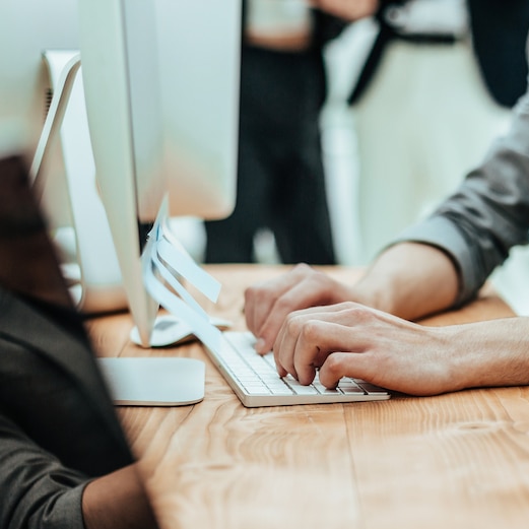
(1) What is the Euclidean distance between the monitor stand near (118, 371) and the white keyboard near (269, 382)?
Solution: 128 mm
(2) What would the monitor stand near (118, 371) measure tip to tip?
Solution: 295 mm
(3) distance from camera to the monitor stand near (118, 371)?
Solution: 1027 mm
